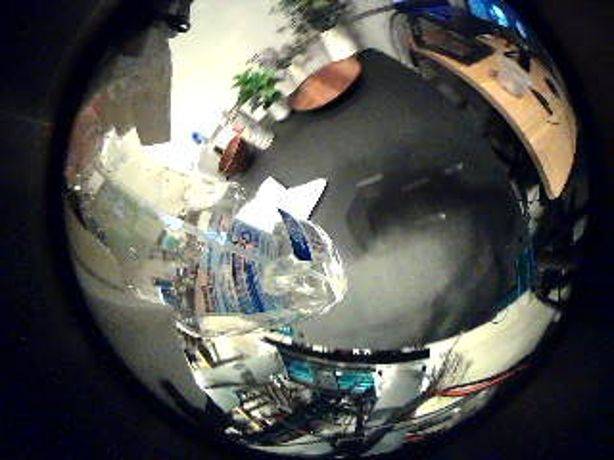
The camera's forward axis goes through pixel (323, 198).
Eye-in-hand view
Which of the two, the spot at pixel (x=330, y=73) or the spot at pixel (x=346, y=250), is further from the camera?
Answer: the spot at pixel (x=330, y=73)
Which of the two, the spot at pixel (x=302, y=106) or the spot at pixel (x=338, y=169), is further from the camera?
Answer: the spot at pixel (x=302, y=106)
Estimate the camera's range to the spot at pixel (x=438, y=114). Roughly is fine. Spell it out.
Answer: twenty-three centimetres
